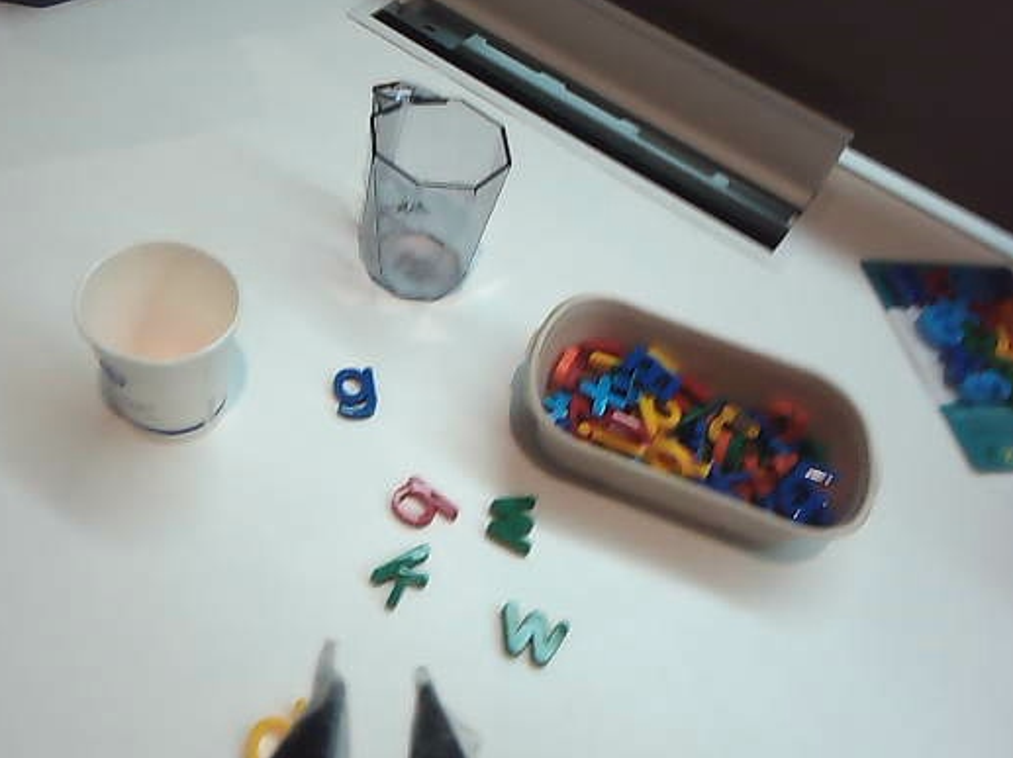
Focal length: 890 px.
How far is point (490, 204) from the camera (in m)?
0.50
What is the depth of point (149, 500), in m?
0.44
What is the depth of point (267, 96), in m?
0.64
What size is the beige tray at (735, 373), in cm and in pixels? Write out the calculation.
Actual span ≈ 19.0 cm
Edges: (523, 362), (870, 492)
Span in the image = sqrt((870 - 523)^2 + (492 - 362)^2) = 371 px
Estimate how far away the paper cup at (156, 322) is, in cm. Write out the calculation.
Actual span ≈ 9.5 cm
Edges: (156, 243), (156, 431)
Span in the image = 431 - 243 = 188 px
Distance from the camera = focal length * actual span / span in the image = 890 * 9.5 / 188 = 45.0 cm
